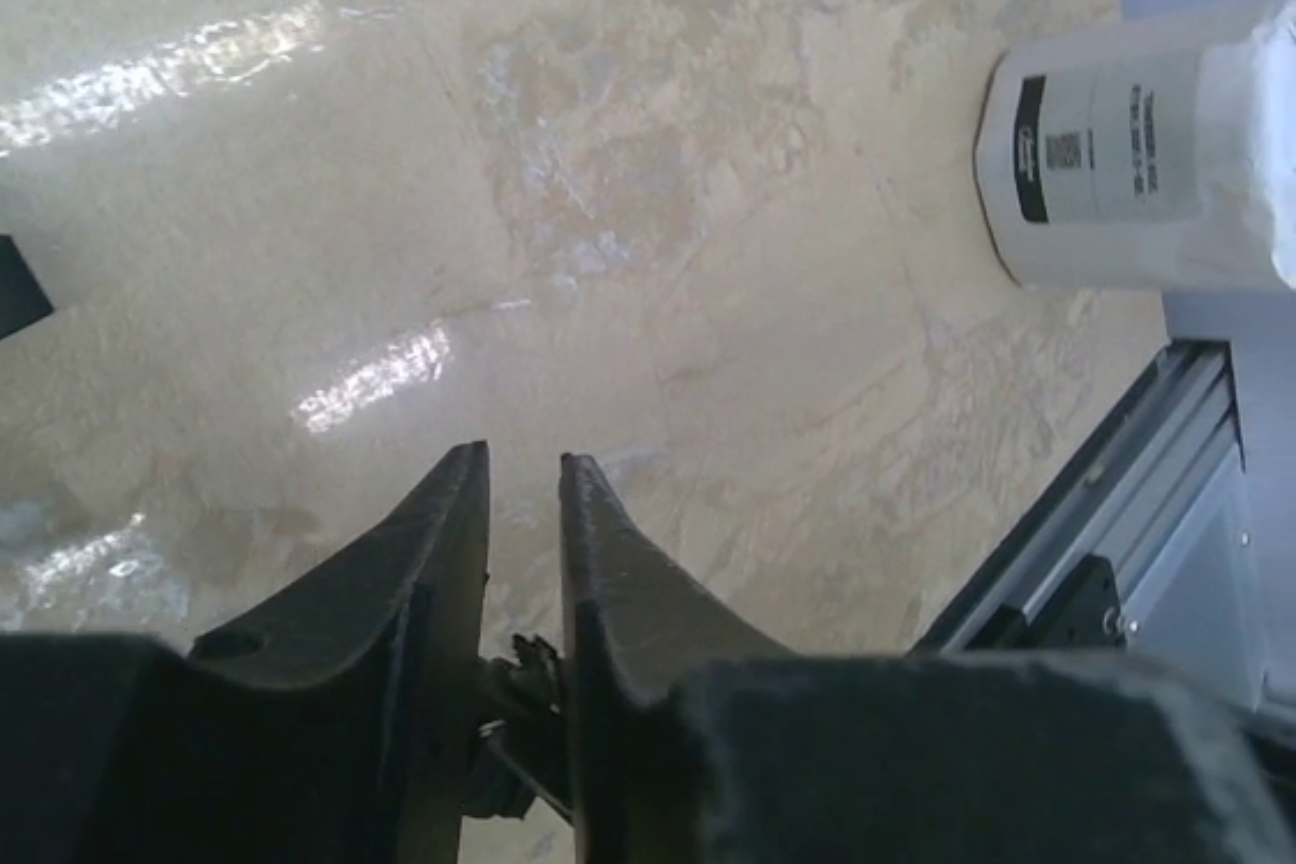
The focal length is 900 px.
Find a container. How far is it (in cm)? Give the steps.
Position in the image: (1135, 142)
Opposite edges: (1135, 21), (1135, 287)
Apparent span = 287 - 21 = 266 px
True span ≈ 10.5 cm
Distance = focal length * true span / apparent span = 900 * 10.5 / 266 = 35.5 cm
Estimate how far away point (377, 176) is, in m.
0.228
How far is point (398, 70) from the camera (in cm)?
23.0
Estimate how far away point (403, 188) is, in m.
0.233
